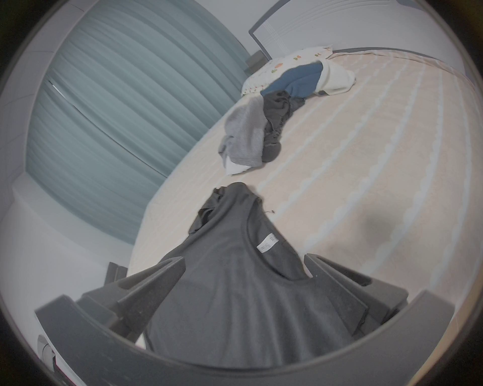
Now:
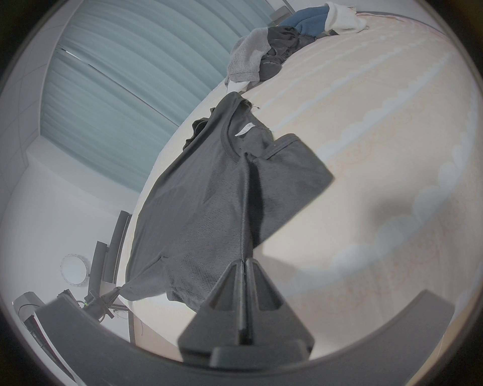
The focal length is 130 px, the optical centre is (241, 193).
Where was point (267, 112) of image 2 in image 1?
[285, 222]
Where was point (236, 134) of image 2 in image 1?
[259, 246]
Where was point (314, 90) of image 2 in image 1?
[330, 205]
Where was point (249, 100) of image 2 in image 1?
[258, 193]
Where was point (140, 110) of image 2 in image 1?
[125, 160]
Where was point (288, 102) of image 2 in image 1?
[306, 216]
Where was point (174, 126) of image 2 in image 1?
[160, 177]
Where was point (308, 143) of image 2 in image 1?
hidden
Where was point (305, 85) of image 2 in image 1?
[319, 193]
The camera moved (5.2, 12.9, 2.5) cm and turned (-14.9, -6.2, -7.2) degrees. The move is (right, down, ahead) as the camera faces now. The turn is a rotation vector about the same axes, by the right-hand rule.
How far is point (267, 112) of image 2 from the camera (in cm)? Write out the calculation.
Same point in image 1: (285, 222)
Lens distortion: too large to triangulate
Depth ≈ 17.6 cm
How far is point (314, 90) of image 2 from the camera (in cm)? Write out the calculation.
Same point in image 1: (330, 205)
Lens distortion: too large to triangulate
Depth ≈ 13.0 cm
